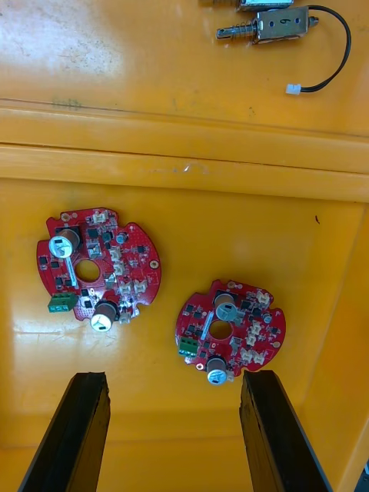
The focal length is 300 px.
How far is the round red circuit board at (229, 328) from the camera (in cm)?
26.0
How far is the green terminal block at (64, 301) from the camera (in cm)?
20.7
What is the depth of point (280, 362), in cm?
28.5
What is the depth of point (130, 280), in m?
0.221
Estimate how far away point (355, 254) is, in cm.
24.7
